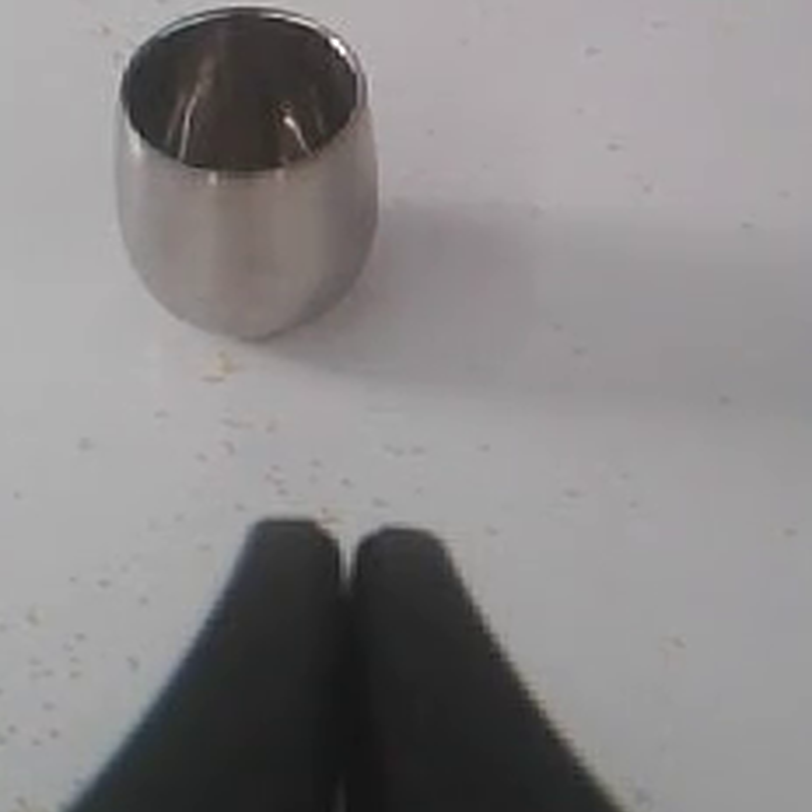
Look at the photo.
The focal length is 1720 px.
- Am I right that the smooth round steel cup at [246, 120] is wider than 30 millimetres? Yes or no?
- Yes
